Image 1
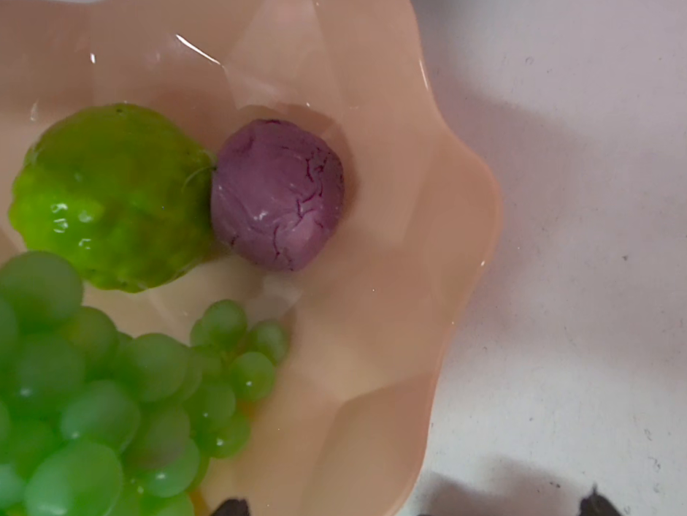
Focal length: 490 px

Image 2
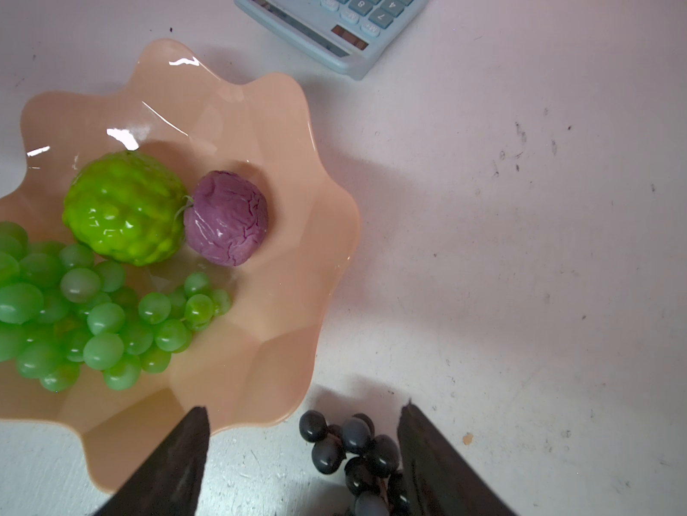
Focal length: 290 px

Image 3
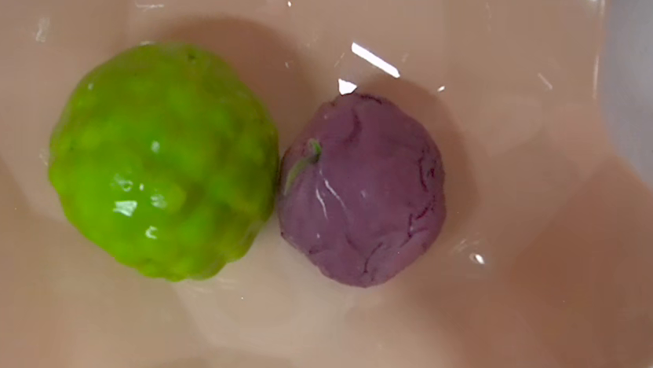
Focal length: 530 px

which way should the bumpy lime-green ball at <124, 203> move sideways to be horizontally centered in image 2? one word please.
right
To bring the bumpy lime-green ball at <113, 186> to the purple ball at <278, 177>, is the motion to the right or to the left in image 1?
right
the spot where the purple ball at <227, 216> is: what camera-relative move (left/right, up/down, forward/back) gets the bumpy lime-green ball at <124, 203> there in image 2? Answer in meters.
right by 0.058 m, down by 0.006 m, forward by 0.009 m
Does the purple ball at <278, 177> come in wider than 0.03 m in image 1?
yes
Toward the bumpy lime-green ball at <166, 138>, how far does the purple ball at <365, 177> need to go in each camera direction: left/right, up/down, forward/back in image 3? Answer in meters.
left by 0.057 m, up by 0.009 m, back by 0.009 m
